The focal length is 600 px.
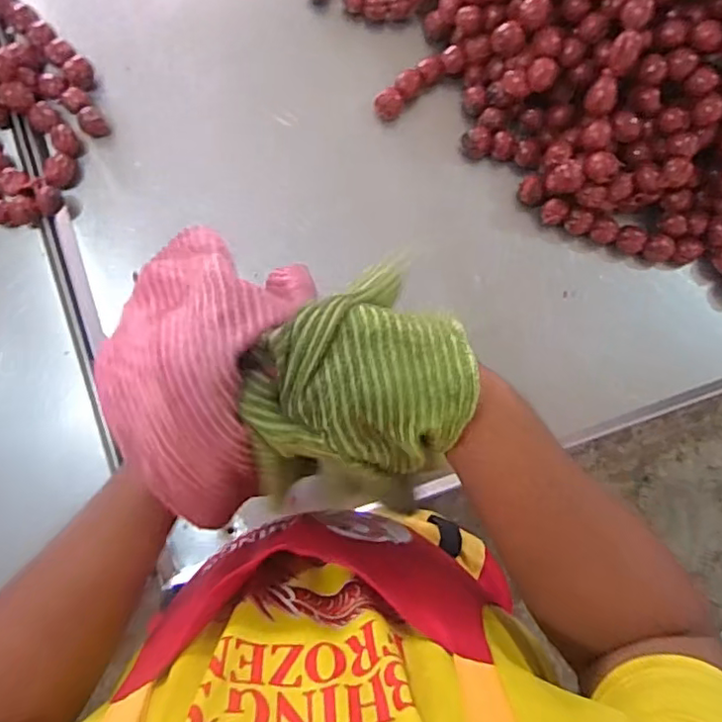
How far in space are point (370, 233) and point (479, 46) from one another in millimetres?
278

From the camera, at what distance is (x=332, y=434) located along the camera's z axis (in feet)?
1.24

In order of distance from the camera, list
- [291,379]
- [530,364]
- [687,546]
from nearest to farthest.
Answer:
1. [291,379]
2. [530,364]
3. [687,546]

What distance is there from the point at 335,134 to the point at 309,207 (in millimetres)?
110

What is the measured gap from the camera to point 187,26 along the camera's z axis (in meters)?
0.83

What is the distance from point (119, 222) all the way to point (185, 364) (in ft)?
1.70

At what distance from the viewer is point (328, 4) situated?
2.806ft

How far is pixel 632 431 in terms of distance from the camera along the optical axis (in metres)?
1.58

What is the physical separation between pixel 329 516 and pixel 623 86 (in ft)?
2.11

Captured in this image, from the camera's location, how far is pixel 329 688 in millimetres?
320

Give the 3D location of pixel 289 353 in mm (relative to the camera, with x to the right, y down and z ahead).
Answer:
(-45, -5, 379)

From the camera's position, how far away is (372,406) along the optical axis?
37.5 centimetres

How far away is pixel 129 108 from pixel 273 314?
23.18 inches

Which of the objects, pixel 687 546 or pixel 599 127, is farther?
pixel 687 546

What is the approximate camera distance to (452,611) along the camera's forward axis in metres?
0.39

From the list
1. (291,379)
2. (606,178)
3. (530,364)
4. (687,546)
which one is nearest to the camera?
(291,379)

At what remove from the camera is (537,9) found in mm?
712

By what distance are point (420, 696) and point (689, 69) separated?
72.5cm

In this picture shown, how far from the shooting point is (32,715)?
15.73 inches

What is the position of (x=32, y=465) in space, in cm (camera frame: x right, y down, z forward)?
(-41.6, 13.2, 75.6)

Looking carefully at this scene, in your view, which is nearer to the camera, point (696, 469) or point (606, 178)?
point (606, 178)

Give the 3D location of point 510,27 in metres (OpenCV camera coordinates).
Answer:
(0.182, -0.404, 0.724)

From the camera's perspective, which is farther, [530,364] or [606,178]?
[530,364]
